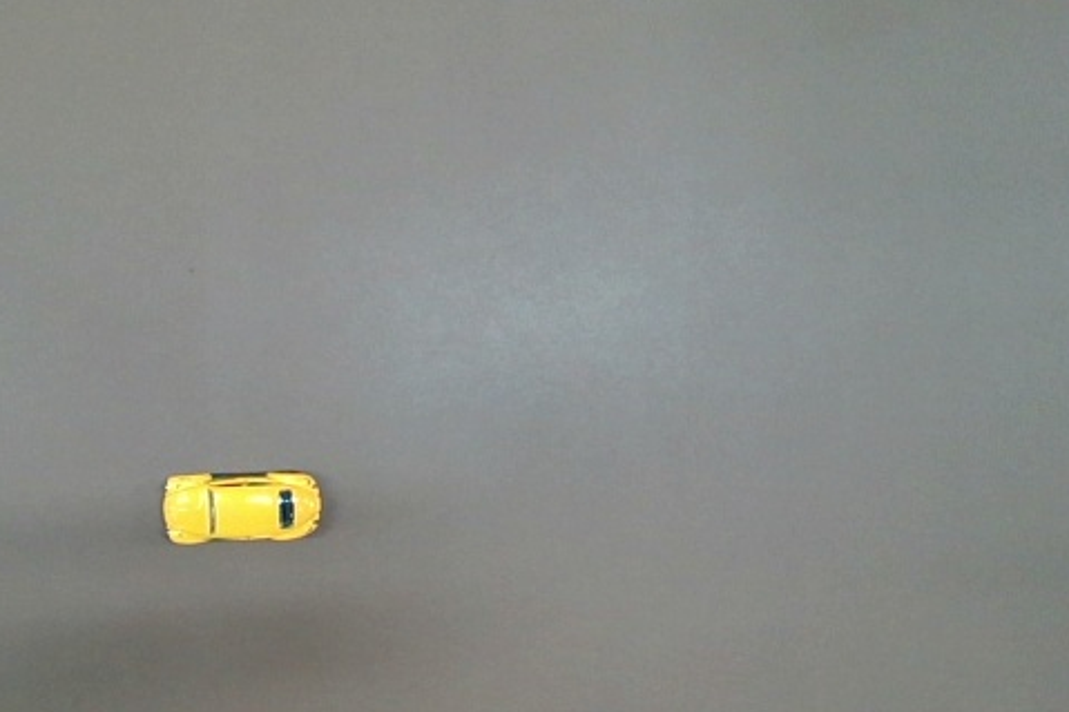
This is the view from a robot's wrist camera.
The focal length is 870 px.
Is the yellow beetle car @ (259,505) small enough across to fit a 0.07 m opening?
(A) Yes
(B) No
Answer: A
